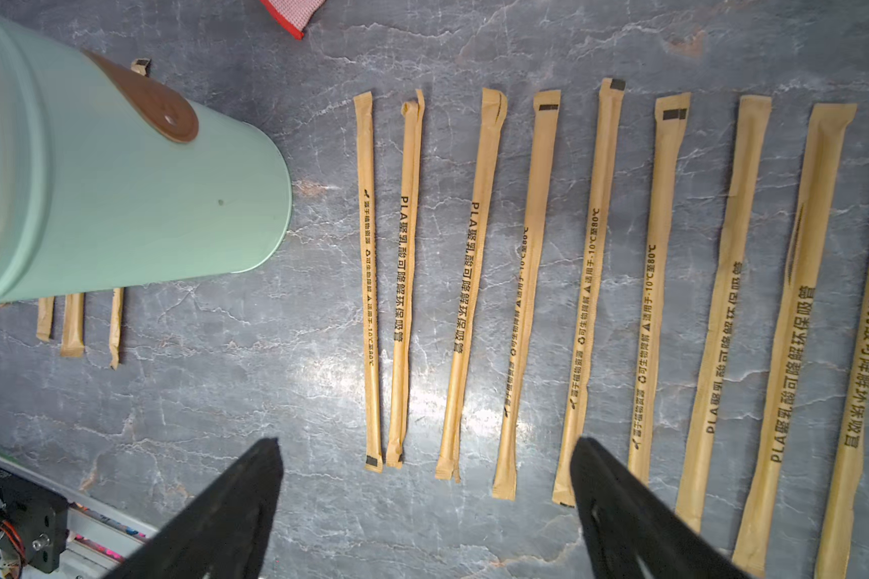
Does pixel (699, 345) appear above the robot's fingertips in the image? yes
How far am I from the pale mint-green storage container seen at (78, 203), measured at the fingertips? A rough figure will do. ~0.15 m
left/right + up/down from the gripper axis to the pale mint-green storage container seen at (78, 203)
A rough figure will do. 0.13 m left and 0.05 m up
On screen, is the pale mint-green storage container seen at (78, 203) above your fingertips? yes
